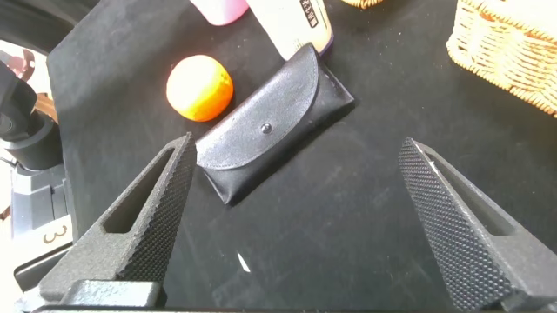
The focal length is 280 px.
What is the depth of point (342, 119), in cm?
26.8
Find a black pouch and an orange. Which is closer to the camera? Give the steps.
Black pouch: at (270, 135), depth ≈ 26.3 cm
Orange: at (199, 87), depth ≈ 30.5 cm
Comparison: 26.3 < 30.5
Closer: black pouch
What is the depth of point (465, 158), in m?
0.21
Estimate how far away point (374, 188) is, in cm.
23.2
